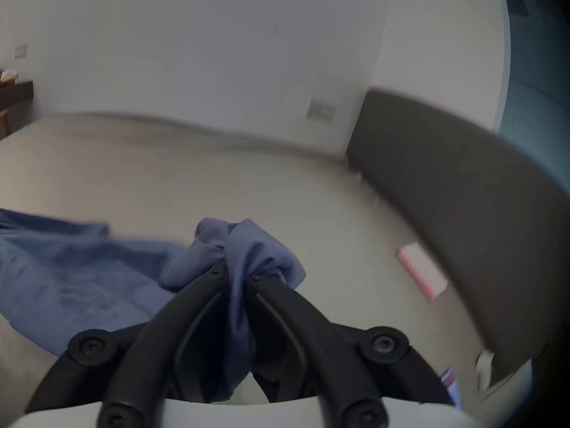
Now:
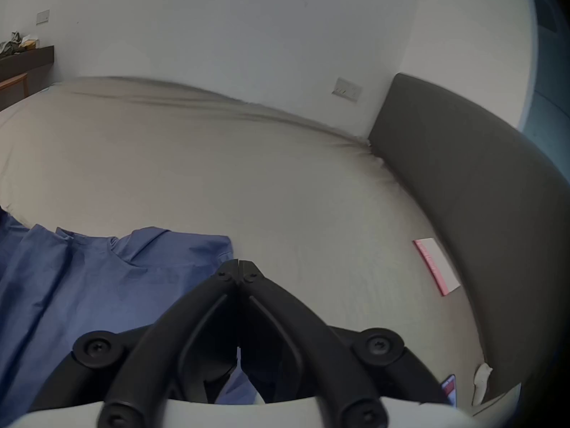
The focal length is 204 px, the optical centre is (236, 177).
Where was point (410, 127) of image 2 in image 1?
[386, 140]
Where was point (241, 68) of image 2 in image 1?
[215, 98]
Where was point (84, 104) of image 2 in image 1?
[64, 144]
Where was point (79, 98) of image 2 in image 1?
[59, 137]
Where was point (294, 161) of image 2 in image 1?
[272, 190]
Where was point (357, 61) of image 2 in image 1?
[329, 80]
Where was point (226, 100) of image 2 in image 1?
[203, 132]
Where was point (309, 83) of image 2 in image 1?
[283, 107]
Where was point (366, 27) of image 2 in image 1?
[335, 45]
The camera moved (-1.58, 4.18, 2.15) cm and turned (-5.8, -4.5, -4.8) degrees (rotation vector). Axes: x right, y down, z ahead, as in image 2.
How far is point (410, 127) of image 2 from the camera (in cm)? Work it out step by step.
Match in image 1: (386, 140)
Lens distortion: too large to triangulate
Depth ≈ 74.1 cm
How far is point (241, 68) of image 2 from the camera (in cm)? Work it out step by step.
Match in image 1: (215, 98)
Lens distortion: too large to triangulate
Depth ≈ 99.9 cm
